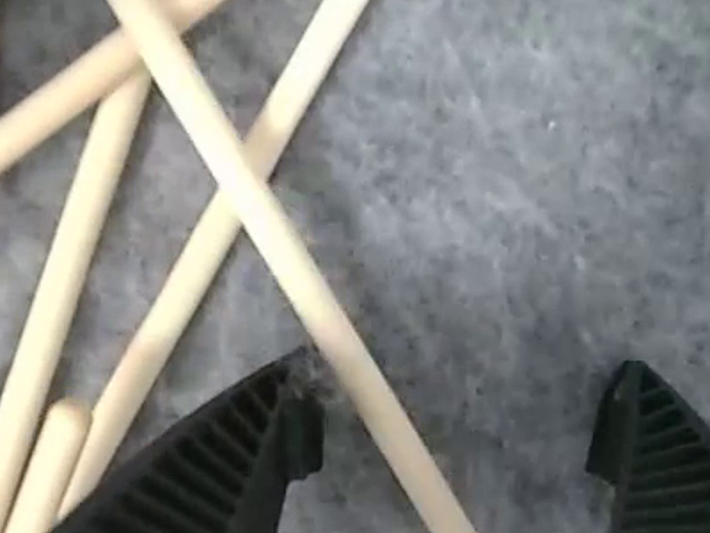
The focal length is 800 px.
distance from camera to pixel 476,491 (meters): 0.121
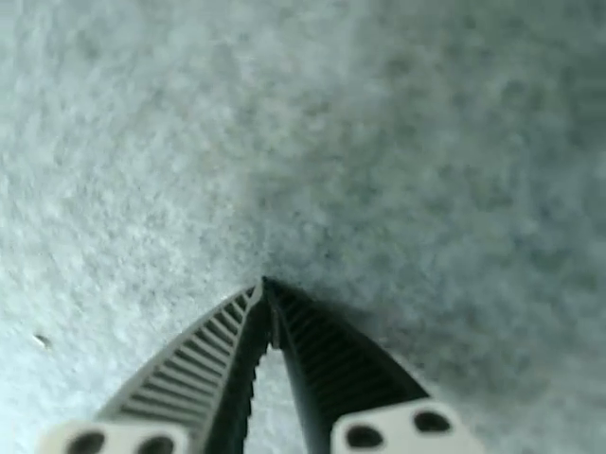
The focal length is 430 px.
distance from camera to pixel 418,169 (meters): 0.095
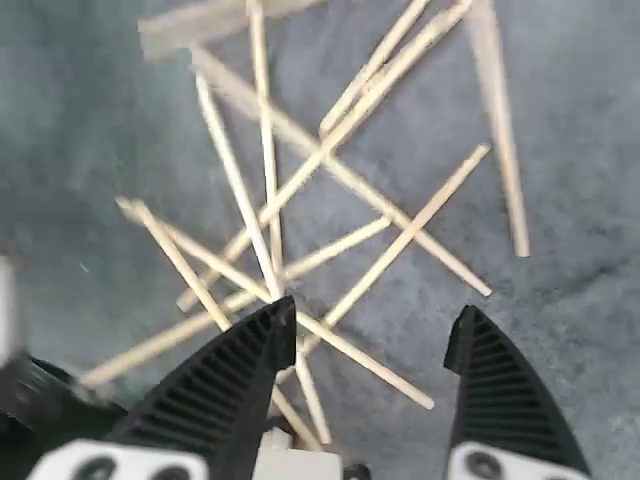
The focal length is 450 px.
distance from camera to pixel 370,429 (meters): 0.254
